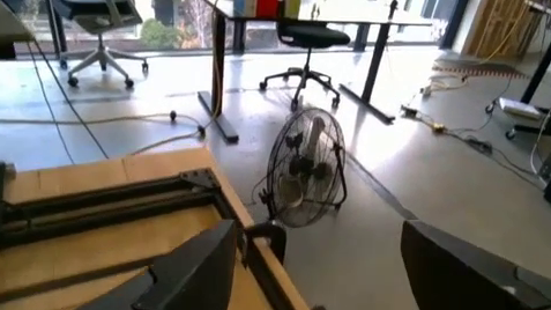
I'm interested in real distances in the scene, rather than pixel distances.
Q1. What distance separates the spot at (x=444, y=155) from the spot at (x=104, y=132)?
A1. 2.40 meters

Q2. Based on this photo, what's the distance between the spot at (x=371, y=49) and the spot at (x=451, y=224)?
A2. 3.13 meters

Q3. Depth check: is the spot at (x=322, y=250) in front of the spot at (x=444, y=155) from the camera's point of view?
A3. yes

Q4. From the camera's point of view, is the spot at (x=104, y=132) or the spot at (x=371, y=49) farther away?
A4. the spot at (x=371, y=49)

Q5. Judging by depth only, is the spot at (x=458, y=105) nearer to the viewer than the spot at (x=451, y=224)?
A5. no

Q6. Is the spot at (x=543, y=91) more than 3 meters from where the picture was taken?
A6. yes

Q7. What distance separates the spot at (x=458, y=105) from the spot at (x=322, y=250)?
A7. 2.62 meters

